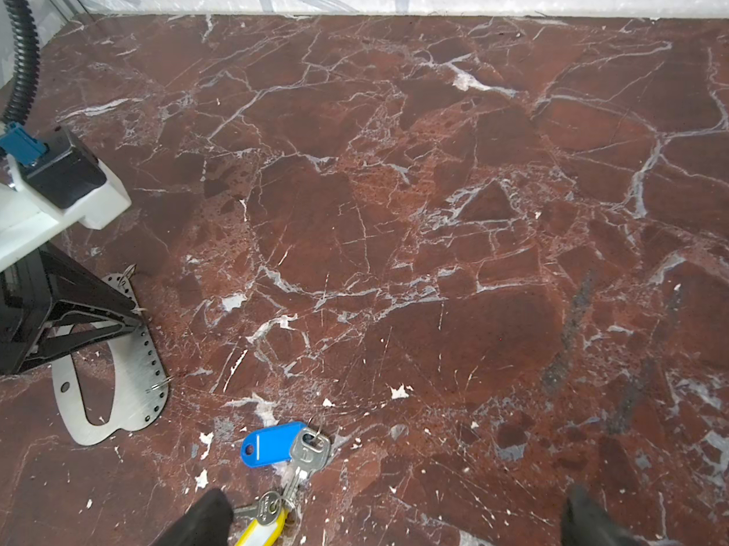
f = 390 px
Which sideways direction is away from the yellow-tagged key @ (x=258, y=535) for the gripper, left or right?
right
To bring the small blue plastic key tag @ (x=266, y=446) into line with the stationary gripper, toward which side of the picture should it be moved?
right
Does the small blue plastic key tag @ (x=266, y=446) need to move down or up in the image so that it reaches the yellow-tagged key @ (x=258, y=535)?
down
